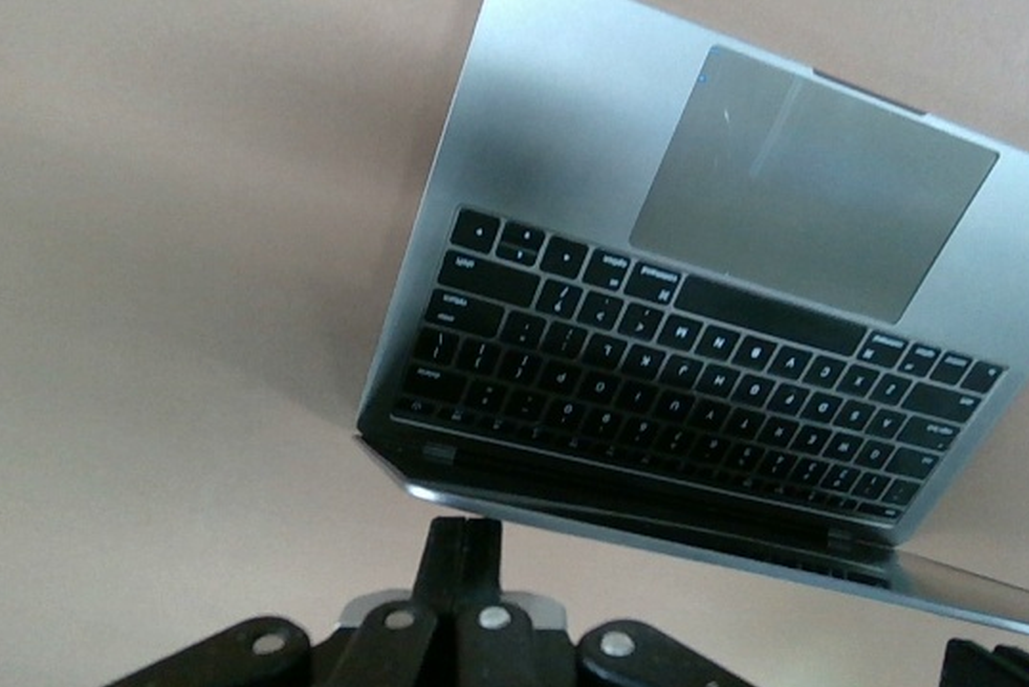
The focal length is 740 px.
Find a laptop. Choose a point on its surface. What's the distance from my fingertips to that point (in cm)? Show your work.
Where the fingertips would meet: pixel (464, 562), depth ≈ 16.4 cm
Laptop: pixel (723, 301), depth ≈ 31.9 cm
Forward = object depth - fingertip depth = 31.9 - 16.4 = 15.5 cm
Right of the fingertips ≈ 10.2 cm
Down from the fingertips ≈ -5.4 cm
Straight-line distance = sqrt(forward^2 + right^2 + down^2) = sqrt(15.5^2 + 10.2^2 + (-5.4)^2) = 19.3 cm
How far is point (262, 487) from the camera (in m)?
0.347
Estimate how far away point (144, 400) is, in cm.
32.1
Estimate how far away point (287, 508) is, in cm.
35.3
